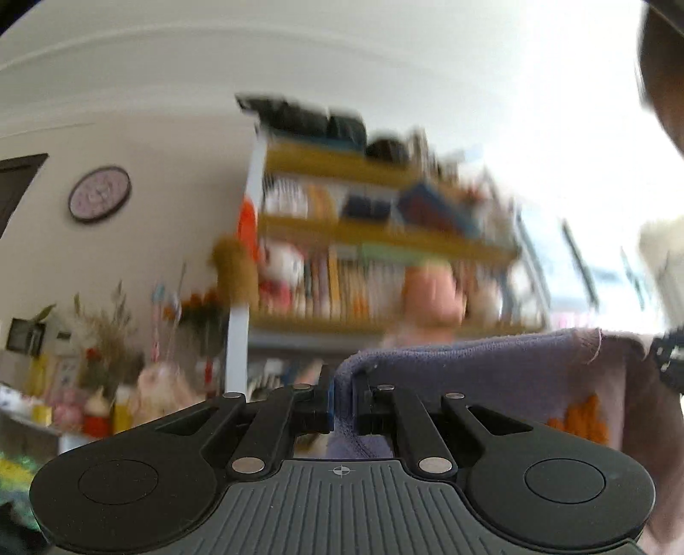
camera to the spot at <275, 314> distance pls
Give it in cm. No need to be exact.
Approximately 70 centimeters
camera to the spot at <219, 147> distance pls
Give it in cm. No need to be exact.
Approximately 118 centimeters
camera to the spot at <250, 96> distance pls
Give it in cm. No need to be exact.
Approximately 94 centimeters
camera to the spot at <81, 351> distance pls
Give it in cm. No need to be exact.
Approximately 68 centimeters
camera to the spot at <588, 185> distance pls
Give it in cm. No need to be exact.
Approximately 194 centimeters
camera to the spot at <423, 75> distance pls
Give it in cm. No need to be exact.
Approximately 135 centimeters
how about the spot at <434, 437>, is it farther than 20 centimeters from the camera
(yes/no)
No
Distance between the spot at <219, 147> and the spot at <275, 314> please
Give it in cm. No need to be exact.
Approximately 91 centimeters
